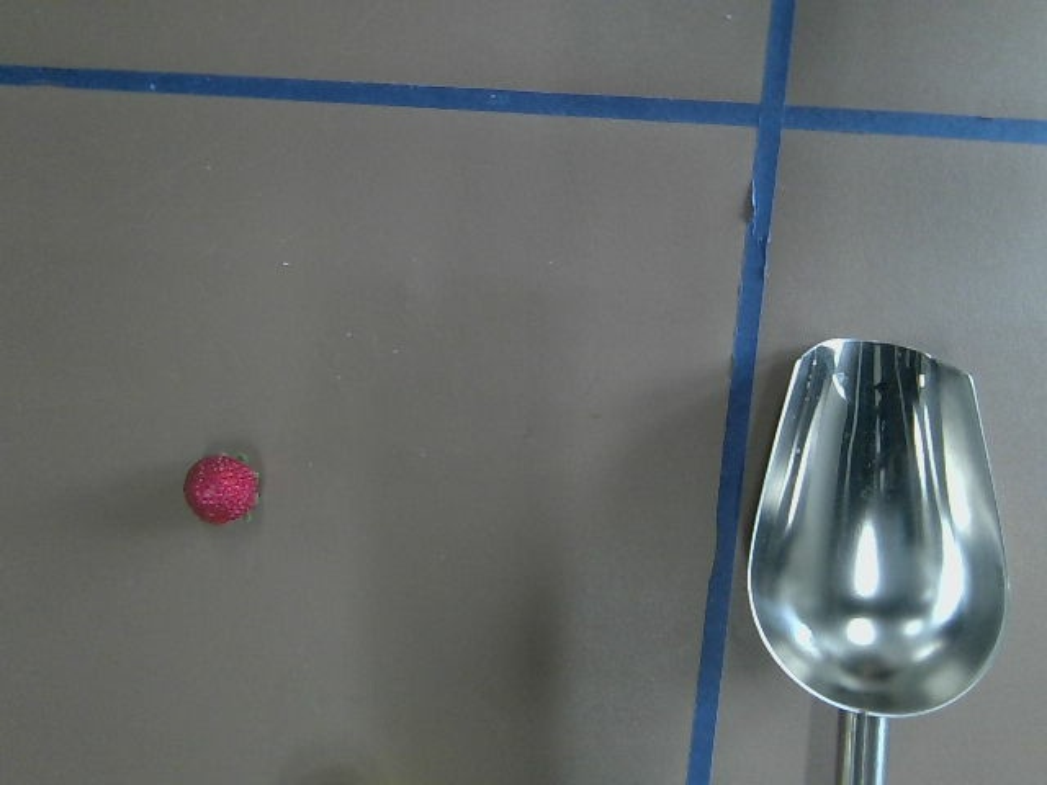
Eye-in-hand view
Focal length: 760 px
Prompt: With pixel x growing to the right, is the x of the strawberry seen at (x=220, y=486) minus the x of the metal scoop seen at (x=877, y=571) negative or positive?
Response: negative

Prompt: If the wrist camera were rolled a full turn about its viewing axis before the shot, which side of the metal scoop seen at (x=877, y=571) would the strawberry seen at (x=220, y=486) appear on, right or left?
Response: left

